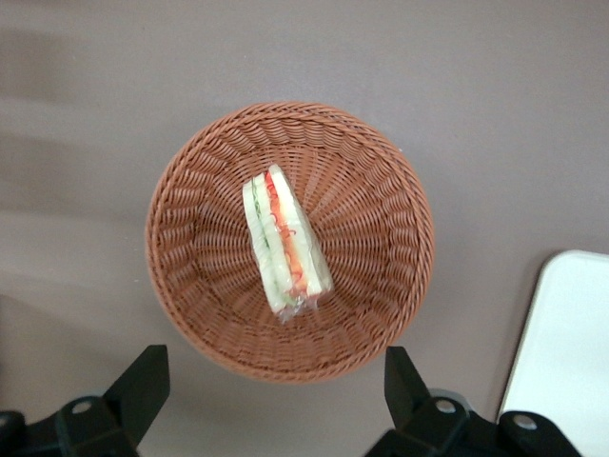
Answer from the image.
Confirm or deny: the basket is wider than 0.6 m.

no

